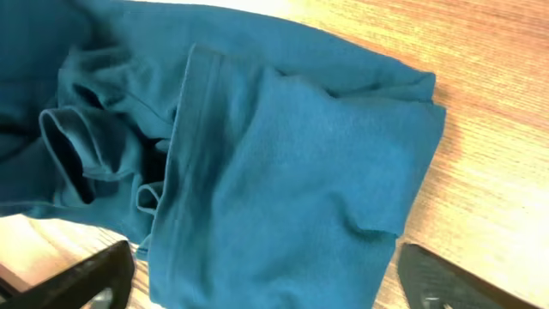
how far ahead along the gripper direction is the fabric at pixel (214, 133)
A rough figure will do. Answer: 13 centimeters
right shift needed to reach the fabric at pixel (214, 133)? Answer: nope
